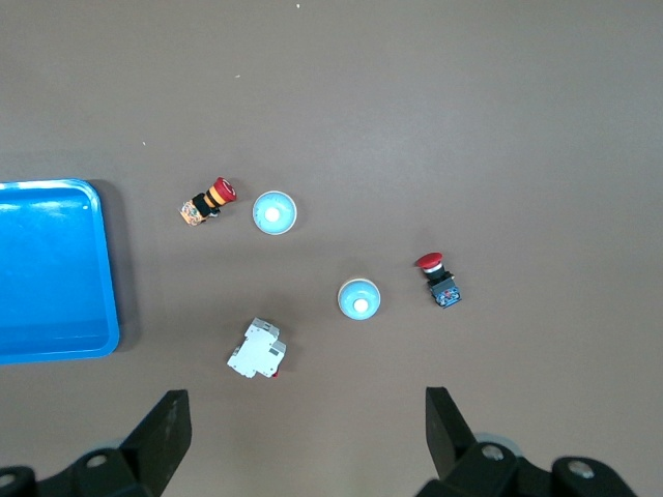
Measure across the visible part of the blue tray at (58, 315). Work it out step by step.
True size ≈ 26.1 cm
Opposite edges: (49, 180), (60, 359)
Size in the image = √((60 - 49)² + (359 - 180)²) = 179 px
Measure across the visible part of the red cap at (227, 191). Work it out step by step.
True size ≈ 3.5 cm
Opposite edges: (216, 181), (235, 199)
Size in the image = √((235 - 216)² + (199 - 181)²) = 26 px
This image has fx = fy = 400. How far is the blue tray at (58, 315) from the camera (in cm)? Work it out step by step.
Distance from the camera = focal length · true size / size in the image = 400 · 26.1 / 179 = 58.3 cm
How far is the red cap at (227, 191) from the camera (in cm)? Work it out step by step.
Distance from the camera = focal length · true size / size in the image = 400 · 3.5 / 26 = 53.8 cm
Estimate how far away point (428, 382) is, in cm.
64.1
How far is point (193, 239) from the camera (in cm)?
60.0
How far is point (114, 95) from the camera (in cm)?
56.8
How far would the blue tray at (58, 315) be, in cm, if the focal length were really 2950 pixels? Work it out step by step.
Distance from the camera = focal length · true size / size in the image = 2950 · 26.1 / 179 = 430.1 cm
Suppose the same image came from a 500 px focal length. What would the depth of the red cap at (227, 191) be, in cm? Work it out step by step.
Distance from the camera = focal length · true size / size in the image = 500 · 3.5 / 26 = 67.3 cm
